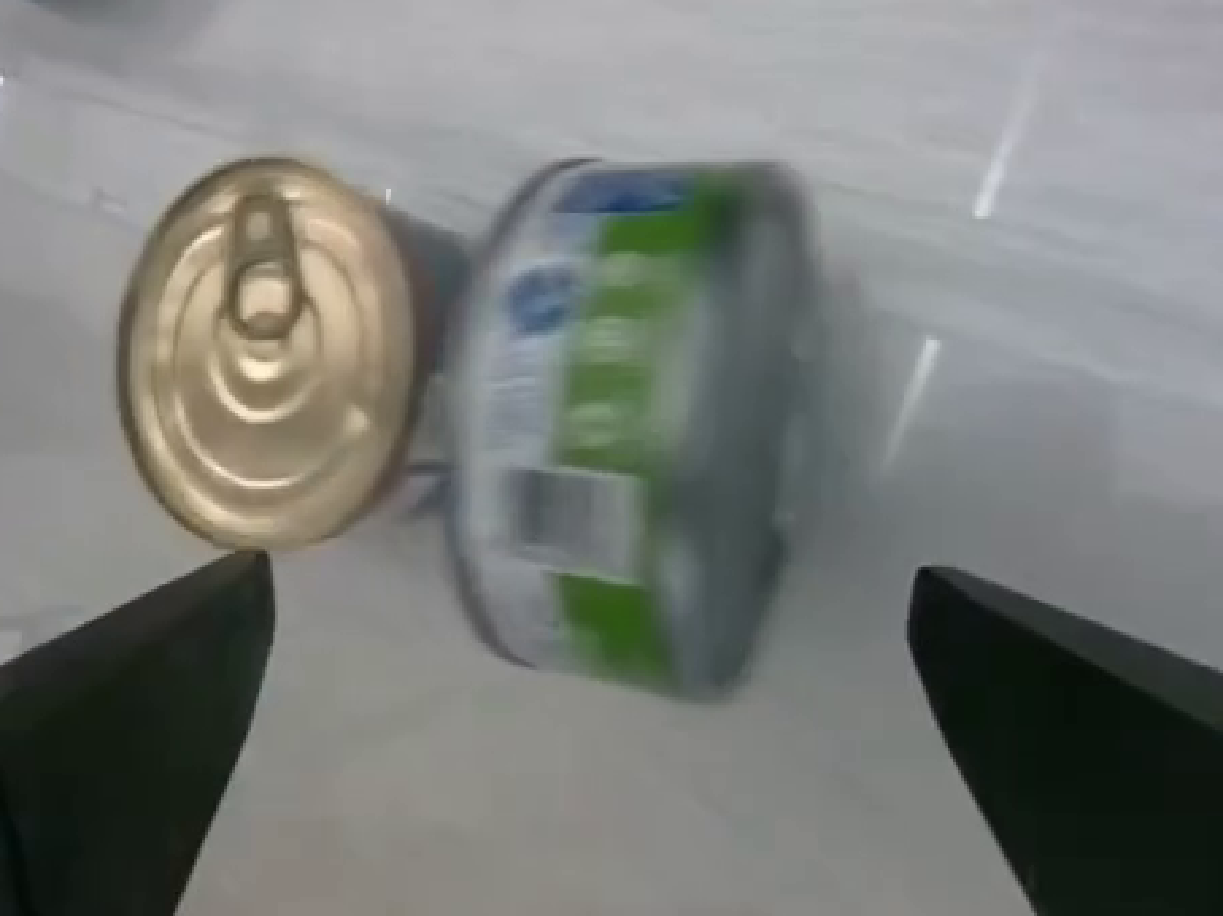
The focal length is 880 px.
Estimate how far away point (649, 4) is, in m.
0.194
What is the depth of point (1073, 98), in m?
0.156
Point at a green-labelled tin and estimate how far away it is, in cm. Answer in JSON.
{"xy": [630, 430], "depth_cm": 11.5}
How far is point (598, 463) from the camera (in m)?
0.117
